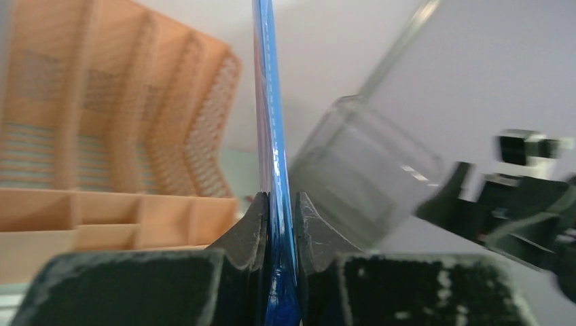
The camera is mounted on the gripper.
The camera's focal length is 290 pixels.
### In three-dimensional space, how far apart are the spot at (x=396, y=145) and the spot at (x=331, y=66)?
The distance is about 37.3 centimetres.

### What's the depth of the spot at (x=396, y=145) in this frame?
About 57.7 centimetres.

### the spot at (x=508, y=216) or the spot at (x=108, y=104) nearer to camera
The spot at (x=508, y=216) is nearer.

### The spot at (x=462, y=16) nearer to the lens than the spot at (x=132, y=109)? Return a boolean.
false

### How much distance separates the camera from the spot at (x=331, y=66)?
The camera is 84.1 centimetres from the spot at (x=331, y=66).

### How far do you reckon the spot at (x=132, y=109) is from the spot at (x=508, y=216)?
Around 56.8 centimetres, point to point.

